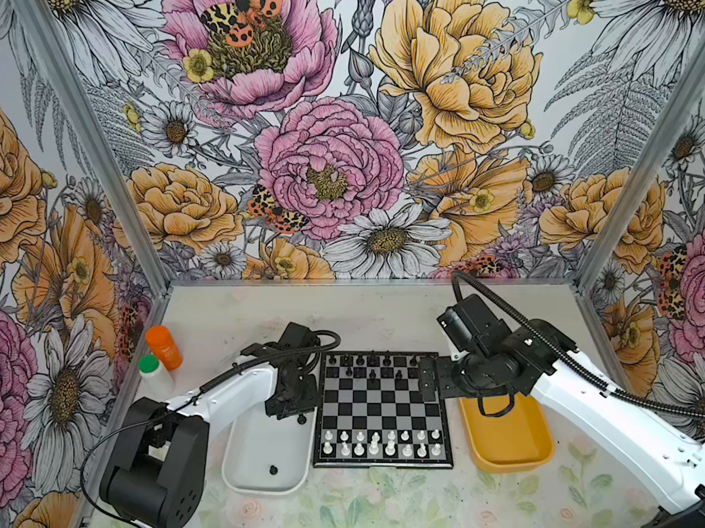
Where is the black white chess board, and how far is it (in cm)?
(372, 409), 97.2 cm
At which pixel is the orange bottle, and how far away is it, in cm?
(162, 343), 100.2 cm
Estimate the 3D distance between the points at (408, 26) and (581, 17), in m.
0.316
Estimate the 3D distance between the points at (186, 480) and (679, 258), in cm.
101.8
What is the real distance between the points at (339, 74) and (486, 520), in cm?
90.7
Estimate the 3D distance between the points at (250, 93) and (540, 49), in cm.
57.1
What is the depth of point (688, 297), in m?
0.905
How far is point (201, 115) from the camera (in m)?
0.933
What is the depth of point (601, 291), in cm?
121.8
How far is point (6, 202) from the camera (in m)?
0.730
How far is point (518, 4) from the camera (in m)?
0.798
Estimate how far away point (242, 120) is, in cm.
94.7
